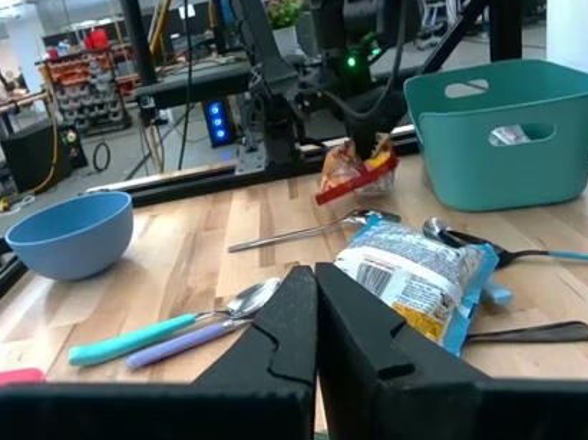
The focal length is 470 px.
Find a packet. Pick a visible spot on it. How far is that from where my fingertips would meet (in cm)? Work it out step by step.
Where the fingertips would meet: pixel (310, 283), depth ~ 11.0 cm
Packet: pixel (425, 277), depth ~ 32.5 cm
Ahead = object depth - fingertip depth = 32.5 - 11.0 = 21.5 cm
Right of the fingertips ~ 10.0 cm
Down from the fingertips ~ 3.4 cm
Distance = sqrt(ahead**2 + right**2 + down**2) = sqrt(21.5**2 + 10.0**2 + 3.4**2) = 24.0 cm
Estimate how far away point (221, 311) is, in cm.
41.8
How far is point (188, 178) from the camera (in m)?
0.78
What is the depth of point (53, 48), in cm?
452.3
